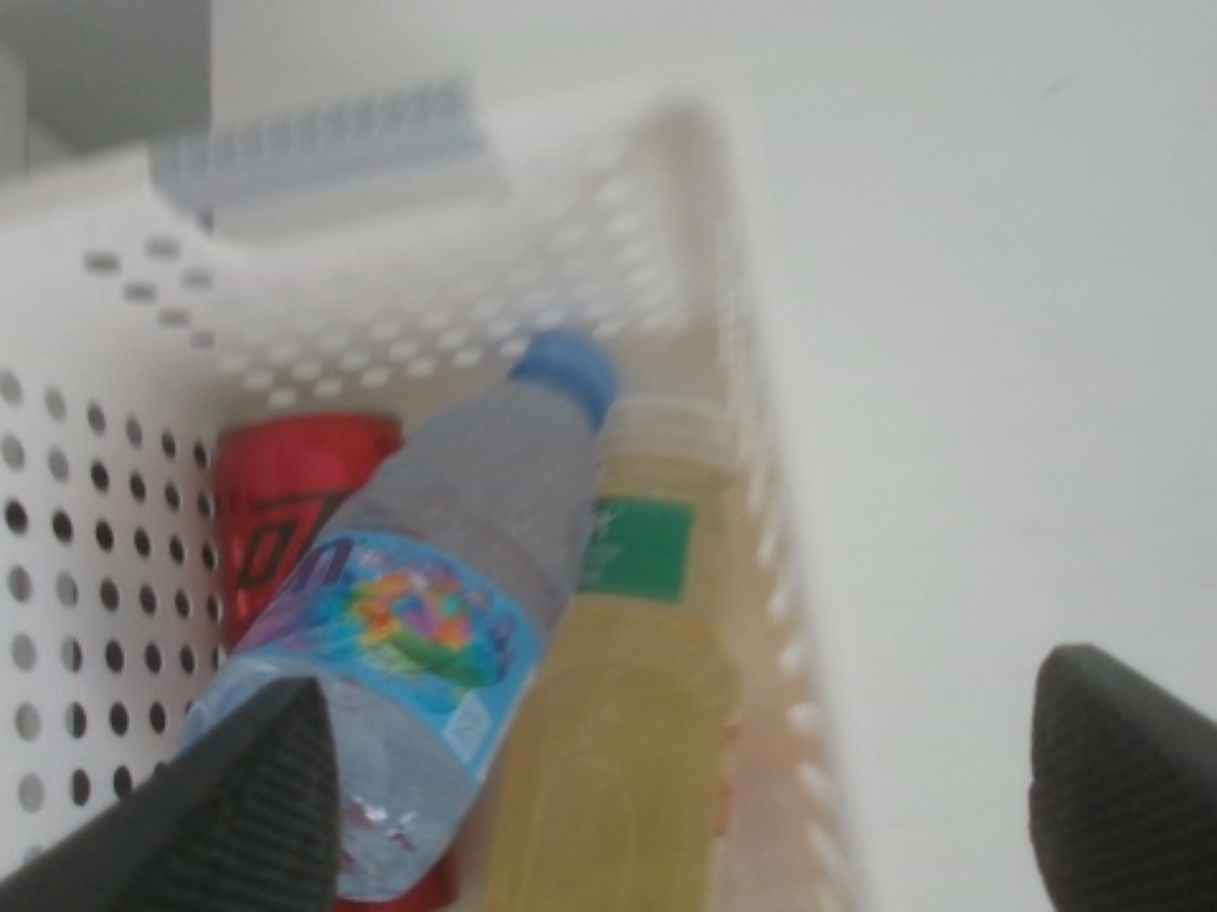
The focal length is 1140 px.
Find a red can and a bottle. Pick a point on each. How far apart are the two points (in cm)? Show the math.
Red can: pixel (297, 459), depth ≈ 33.1 cm
Bottle: pixel (422, 596), depth ≈ 25.2 cm
Difference across the image ≈ 6.1 cm
Depth difference = 33.1 − 25.2 = 7.9 cm
Distance = √(difference across the image² + depth difference²) = √(6.1² + 7.9²) = 10.0 cm
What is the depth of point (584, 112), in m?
0.245
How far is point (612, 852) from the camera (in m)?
0.293
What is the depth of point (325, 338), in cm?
33.2
